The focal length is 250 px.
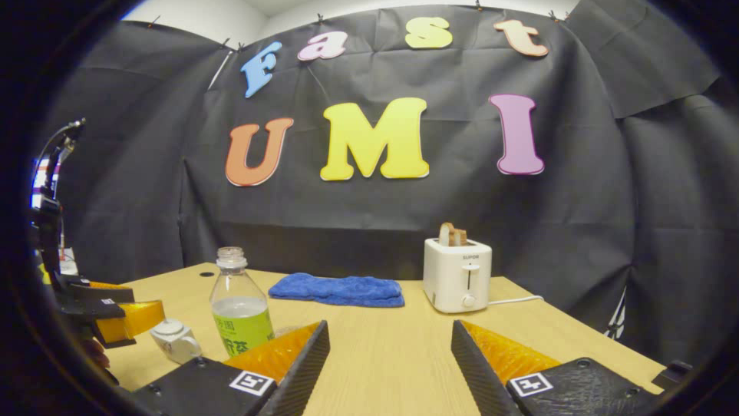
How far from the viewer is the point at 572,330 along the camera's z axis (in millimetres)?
240

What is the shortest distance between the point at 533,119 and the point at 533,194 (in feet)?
0.803

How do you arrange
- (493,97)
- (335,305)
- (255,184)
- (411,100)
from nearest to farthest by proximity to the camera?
1. (335,305)
2. (493,97)
3. (411,100)
4. (255,184)

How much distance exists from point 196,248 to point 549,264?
1.233 m

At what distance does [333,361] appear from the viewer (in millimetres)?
269

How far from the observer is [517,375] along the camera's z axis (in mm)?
64

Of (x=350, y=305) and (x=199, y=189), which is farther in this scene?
(x=199, y=189)

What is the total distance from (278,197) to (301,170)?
0.120 m

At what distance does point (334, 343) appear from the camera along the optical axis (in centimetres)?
32.0

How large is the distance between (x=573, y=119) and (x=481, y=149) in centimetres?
33.3

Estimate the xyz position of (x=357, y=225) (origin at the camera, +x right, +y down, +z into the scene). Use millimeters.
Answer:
(-31, 52, 654)

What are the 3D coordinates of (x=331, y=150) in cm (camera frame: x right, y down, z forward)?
(-11.5, -19.7, 71.6)

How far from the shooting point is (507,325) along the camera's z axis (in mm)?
319

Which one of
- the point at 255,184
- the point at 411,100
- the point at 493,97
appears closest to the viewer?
the point at 493,97

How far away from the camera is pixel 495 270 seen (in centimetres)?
57.3

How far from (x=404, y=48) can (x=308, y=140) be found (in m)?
0.532

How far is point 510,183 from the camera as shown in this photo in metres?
0.538

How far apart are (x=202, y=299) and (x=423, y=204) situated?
607 millimetres

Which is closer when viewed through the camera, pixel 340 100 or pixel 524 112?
pixel 524 112

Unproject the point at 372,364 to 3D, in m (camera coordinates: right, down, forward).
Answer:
(-0.002, 0.232, 0.261)

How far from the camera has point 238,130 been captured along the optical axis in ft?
2.803

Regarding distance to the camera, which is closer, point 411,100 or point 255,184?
point 411,100

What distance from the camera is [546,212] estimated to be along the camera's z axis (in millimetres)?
506
